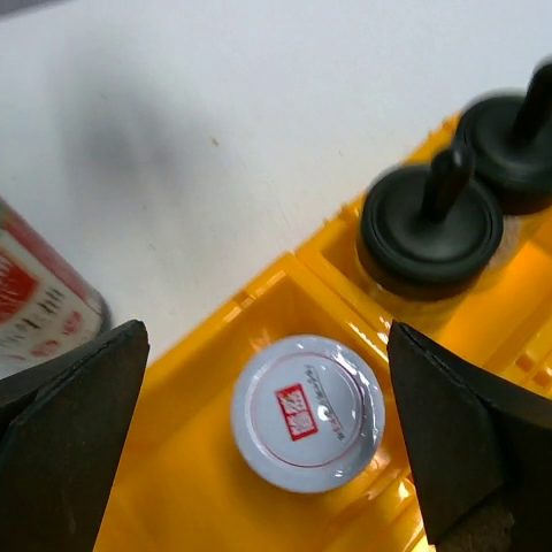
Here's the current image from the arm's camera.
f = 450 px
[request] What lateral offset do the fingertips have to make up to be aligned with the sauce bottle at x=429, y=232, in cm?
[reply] Right: 6.7 centimeters
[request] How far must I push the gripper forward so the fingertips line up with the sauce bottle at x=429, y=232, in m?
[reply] ~0.055 meters
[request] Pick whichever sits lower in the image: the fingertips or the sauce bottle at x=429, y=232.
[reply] The fingertips
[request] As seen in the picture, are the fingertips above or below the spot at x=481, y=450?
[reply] Above
